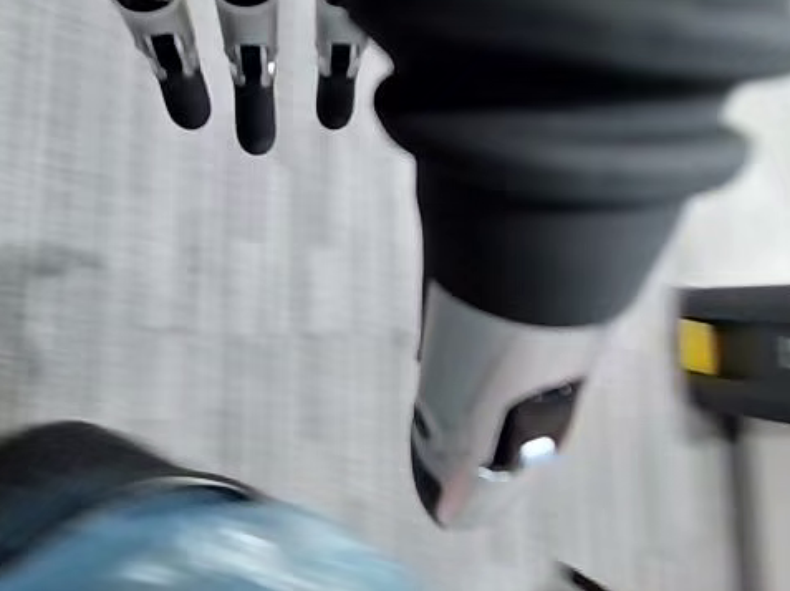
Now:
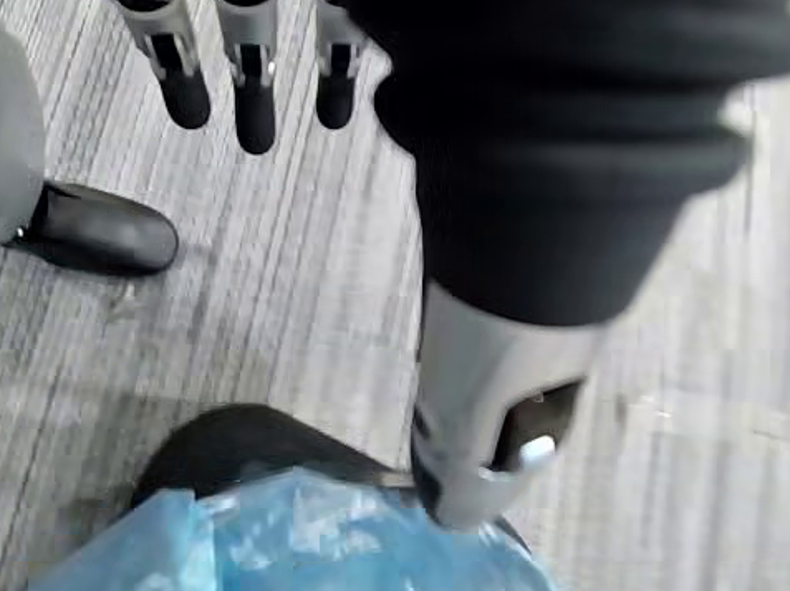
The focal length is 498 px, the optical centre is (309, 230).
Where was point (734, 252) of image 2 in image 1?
hidden
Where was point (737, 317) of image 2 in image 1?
hidden
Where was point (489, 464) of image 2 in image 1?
on the gripper
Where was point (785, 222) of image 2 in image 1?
hidden
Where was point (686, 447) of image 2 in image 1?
hidden
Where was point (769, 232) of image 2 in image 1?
hidden
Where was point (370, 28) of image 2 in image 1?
on the gripper
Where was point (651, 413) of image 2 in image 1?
hidden
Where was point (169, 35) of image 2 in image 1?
on the gripper
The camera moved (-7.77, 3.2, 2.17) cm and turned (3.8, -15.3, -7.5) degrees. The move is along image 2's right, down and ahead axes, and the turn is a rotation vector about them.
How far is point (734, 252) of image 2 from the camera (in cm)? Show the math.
Match in image 1: hidden, so can't triangulate
Depth ≈ 66.0 cm
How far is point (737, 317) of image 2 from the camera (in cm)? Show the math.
Match in image 1: hidden, so can't triangulate
Depth ≈ 65.2 cm
